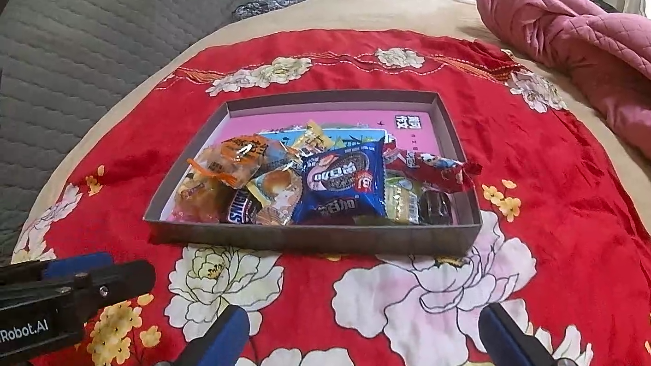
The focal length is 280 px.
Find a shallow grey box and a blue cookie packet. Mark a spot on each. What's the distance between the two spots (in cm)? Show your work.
Shallow grey box: at (454, 239), depth ≈ 20.9 cm
Blue cookie packet: at (341, 180), depth ≈ 21.1 cm
Difference across the image ≈ 9.7 cm
Depth difference = 21.1 - 20.9 = 0.2 cm
Total distance = sqrt(difference across the image^2 + depth difference^2) = sqrt(9.7^2 + 0.2^2) = 9.7 cm
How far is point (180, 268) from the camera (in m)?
0.212
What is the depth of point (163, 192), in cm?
24.1
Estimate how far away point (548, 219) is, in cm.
24.1
